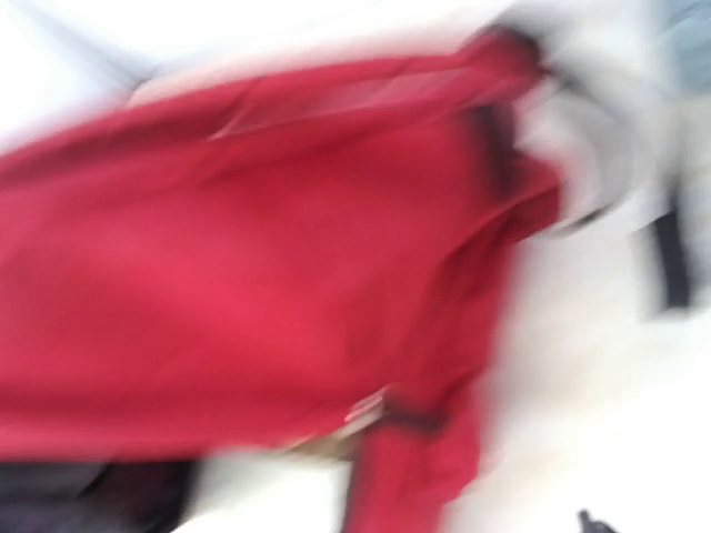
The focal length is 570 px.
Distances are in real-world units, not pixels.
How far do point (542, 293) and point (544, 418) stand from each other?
0.077 m

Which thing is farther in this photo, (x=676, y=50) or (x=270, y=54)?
(x=270, y=54)

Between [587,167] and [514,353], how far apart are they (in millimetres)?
132

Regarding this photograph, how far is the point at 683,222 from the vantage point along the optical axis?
30.4 cm

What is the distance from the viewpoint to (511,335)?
0.342 m

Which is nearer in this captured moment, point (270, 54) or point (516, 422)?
point (516, 422)

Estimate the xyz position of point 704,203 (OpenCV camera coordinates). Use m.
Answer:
(0.209, -0.037, 0.301)

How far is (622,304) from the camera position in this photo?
0.309 meters

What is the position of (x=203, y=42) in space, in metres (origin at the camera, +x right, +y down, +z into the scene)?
(-0.192, -0.295, 0.704)

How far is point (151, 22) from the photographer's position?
0.689 metres

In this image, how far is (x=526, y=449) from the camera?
310 millimetres

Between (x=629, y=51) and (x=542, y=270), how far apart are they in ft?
0.576

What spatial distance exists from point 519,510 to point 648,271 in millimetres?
156

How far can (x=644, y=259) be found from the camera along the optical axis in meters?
0.311

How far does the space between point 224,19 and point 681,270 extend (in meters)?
0.576

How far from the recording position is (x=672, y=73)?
1.116 feet

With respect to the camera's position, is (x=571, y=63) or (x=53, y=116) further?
(x=53, y=116)

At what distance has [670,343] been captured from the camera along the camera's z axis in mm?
286

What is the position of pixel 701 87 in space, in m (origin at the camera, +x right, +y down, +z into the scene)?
(0.229, -0.117, 0.325)

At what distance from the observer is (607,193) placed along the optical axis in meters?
0.339

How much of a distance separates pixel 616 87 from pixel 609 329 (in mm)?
173
